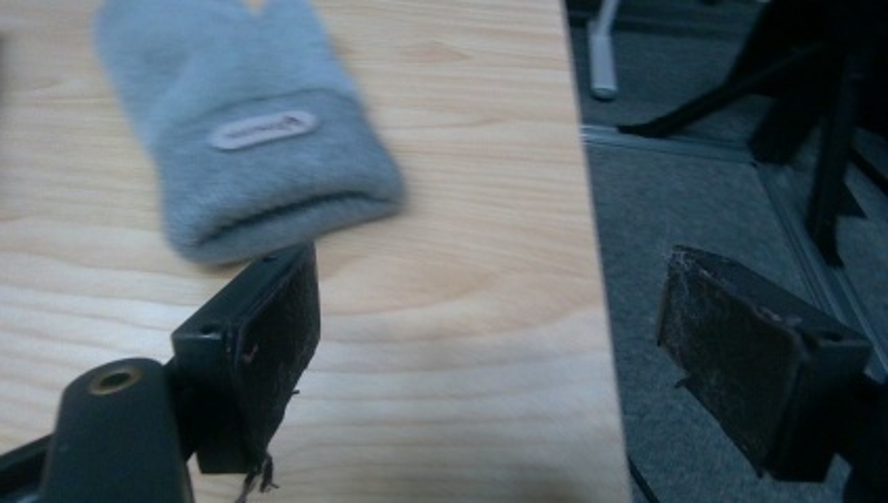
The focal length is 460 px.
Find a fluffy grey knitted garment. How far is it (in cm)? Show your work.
Pixel: (239, 93)
Edges: (147, 146), (343, 71)
Span in the image = √((343 − 147)² + (146 − 71)²) = 210 px
Real span ≈ 8.5 cm
Depth = focal length × real span / span in the image = 460 × 8.5 / 210 = 18.6 cm
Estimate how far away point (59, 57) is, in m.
0.259
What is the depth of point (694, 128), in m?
1.401
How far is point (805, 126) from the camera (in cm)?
114.3
